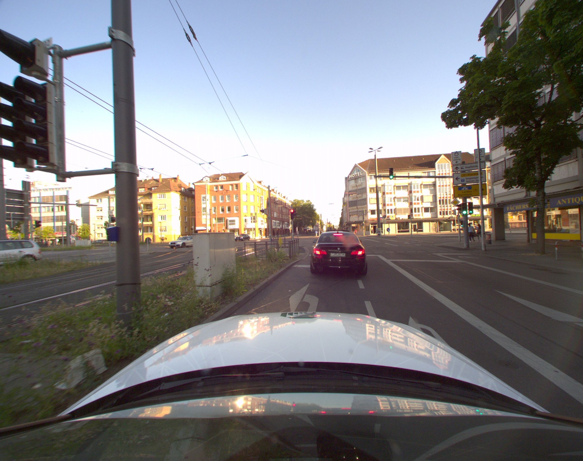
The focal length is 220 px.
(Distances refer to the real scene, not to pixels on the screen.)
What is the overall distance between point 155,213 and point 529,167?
75.7 meters

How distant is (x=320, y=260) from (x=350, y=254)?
941 mm

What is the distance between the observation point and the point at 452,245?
57.8 feet

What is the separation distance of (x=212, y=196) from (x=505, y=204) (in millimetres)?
63366

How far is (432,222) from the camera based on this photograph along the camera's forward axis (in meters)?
61.4

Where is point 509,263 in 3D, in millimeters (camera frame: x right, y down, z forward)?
(9184, 1428, 9372)

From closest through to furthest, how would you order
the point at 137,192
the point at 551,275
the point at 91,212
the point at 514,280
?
the point at 137,192 < the point at 514,280 < the point at 551,275 < the point at 91,212

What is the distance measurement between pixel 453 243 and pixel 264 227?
5893 centimetres

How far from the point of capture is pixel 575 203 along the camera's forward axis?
36.9 ft

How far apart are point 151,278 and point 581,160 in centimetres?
2254

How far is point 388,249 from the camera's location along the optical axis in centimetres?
1644

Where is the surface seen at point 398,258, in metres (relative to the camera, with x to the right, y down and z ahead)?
(5.35, 1.48, 11.32)

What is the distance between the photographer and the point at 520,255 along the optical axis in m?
10.8

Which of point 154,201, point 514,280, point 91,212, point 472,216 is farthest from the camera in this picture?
point 91,212

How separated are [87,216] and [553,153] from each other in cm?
10824

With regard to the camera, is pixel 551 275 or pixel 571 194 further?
pixel 571 194

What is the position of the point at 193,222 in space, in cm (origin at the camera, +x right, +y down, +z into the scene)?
(-3016, -197, 6426)

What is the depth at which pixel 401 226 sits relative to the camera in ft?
205

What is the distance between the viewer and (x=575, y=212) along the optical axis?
42.0ft

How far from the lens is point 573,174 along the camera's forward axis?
42.0ft

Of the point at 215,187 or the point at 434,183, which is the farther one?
the point at 215,187

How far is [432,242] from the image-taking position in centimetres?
2138

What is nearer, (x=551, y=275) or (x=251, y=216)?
(x=551, y=275)
